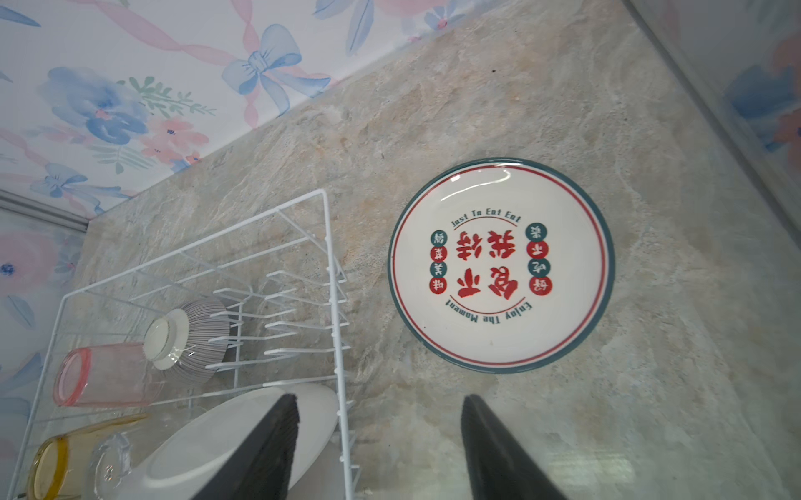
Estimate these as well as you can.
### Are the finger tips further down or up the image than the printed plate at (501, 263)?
down

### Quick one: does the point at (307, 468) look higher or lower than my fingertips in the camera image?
lower

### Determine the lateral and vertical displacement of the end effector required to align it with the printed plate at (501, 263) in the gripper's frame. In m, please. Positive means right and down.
[0.124, 0.050]

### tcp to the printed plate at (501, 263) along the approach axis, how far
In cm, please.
18.0

